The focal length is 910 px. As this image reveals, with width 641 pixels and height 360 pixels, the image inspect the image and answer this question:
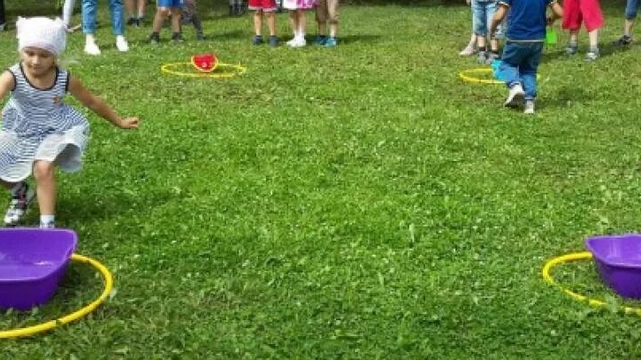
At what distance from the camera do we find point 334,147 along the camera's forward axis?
6792mm

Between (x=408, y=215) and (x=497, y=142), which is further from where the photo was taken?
(x=497, y=142)

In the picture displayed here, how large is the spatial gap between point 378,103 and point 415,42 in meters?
4.14

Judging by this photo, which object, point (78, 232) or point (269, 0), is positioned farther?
point (269, 0)

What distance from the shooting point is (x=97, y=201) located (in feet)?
18.8

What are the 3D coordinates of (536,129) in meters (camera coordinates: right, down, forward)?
(1.76, -0.41, 7.39)

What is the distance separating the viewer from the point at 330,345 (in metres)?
3.93

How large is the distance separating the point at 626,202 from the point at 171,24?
327 inches

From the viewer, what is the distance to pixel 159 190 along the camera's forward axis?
589 cm

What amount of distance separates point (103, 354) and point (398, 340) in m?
1.25

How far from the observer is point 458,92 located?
8890mm

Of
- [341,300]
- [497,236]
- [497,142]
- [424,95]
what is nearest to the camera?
[341,300]

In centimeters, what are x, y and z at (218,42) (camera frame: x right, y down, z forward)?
(-137, -187, 1229)

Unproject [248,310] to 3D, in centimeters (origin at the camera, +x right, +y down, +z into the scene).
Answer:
(-33, 61, 426)

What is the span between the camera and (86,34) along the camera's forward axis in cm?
1096

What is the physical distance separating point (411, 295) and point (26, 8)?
14.2 metres

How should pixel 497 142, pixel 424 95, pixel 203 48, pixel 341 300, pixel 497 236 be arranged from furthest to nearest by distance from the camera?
1. pixel 203 48
2. pixel 424 95
3. pixel 497 142
4. pixel 497 236
5. pixel 341 300

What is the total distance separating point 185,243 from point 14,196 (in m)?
1.16

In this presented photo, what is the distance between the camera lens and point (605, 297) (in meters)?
4.31

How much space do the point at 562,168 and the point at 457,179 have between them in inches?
32.8

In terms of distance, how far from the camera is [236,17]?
1521 centimetres

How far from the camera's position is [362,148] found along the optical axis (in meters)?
6.77

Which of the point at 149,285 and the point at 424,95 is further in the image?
the point at 424,95
